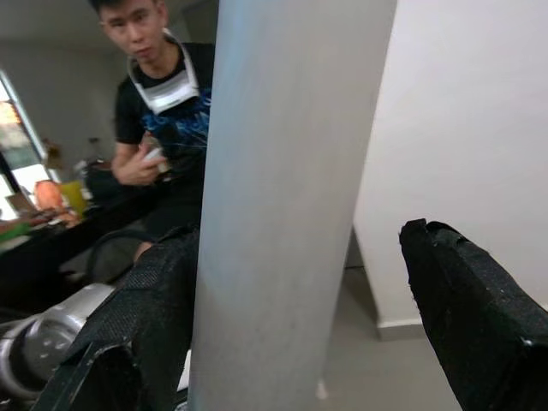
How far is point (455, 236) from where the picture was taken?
Around 8.4 cm
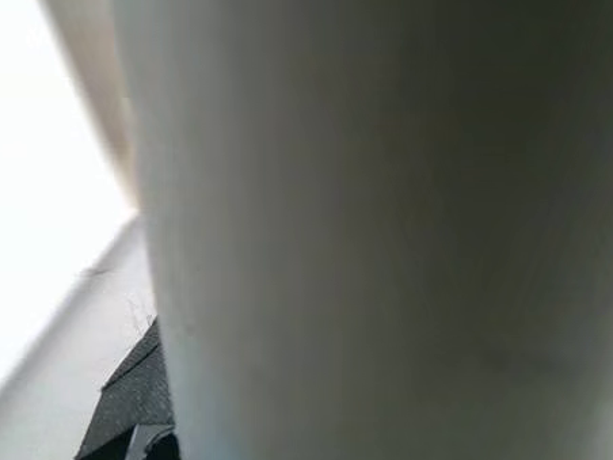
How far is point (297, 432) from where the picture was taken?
Around 5.7 cm
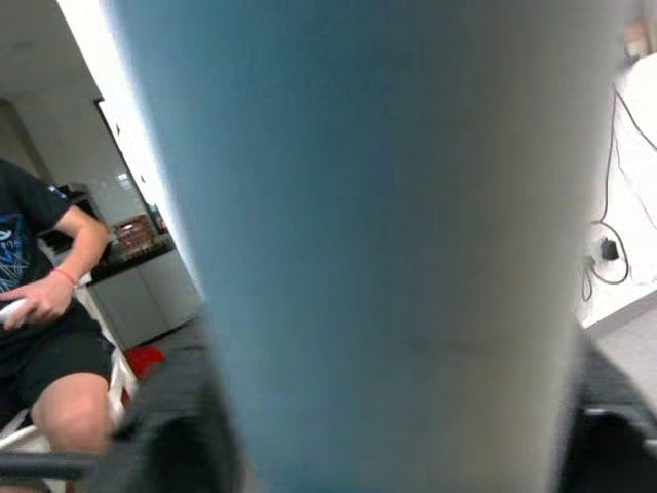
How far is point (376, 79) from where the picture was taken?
Around 3.7 cm
